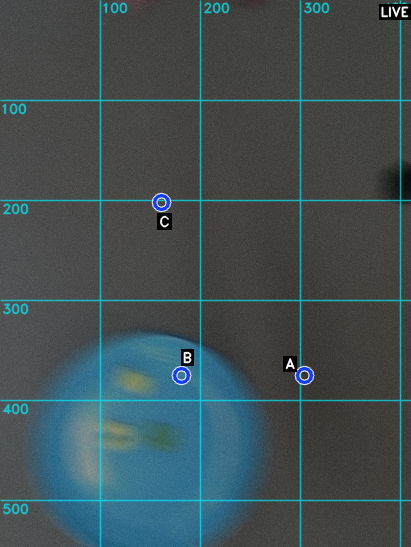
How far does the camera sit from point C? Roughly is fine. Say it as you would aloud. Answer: Fifty-six centimetres.
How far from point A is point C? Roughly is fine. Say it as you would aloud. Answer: Twenty-one centimetres.
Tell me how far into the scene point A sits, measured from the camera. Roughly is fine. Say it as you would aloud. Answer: Fifty-six centimetres.
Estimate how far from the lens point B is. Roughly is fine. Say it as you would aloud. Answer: Fifty-three centimetres.
